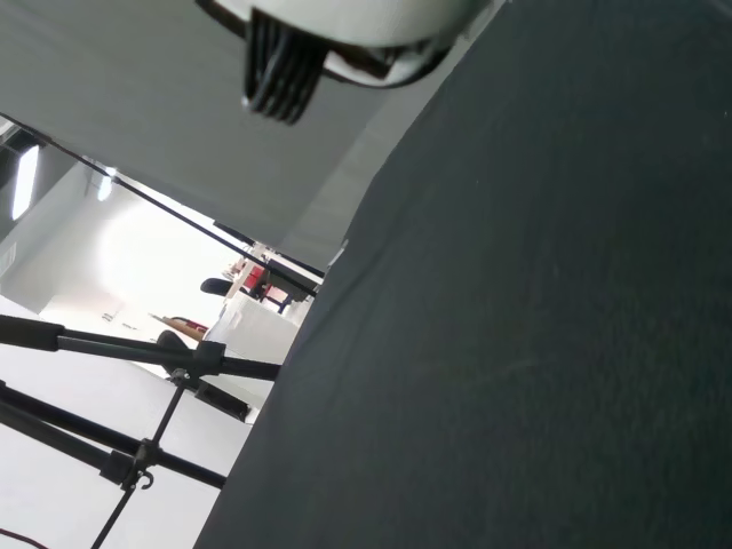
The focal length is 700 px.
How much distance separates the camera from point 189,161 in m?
2.096

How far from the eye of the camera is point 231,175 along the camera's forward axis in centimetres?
212.5

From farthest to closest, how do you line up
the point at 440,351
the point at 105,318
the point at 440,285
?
the point at 105,318, the point at 440,285, the point at 440,351

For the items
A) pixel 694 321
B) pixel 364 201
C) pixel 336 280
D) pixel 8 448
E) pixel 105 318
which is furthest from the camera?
pixel 105 318

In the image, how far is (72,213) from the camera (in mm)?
7456

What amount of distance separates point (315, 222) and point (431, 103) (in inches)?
57.01

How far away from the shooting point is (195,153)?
2.070 m

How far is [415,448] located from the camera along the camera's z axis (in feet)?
0.903

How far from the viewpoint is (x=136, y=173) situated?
2155mm

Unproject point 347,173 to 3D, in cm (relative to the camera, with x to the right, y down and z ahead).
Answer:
(-6.5, -30.4, 206.8)

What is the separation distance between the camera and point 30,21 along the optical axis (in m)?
1.804

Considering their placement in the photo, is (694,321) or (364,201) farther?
(364,201)

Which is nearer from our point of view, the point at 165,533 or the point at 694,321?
the point at 694,321

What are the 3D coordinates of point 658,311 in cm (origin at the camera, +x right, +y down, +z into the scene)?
(7.3, 0.9, 17.8)

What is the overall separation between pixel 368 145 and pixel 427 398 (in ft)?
5.692

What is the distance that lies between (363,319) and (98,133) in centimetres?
179.5

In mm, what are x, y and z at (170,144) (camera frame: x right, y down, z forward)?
(-579, -384, 2052)

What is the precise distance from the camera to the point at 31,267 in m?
7.110

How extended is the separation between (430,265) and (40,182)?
7439mm

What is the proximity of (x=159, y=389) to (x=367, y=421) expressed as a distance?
2115 mm

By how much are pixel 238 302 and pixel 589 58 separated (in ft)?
8.615

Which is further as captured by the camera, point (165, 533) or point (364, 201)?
point (165, 533)

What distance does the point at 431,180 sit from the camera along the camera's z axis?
548mm
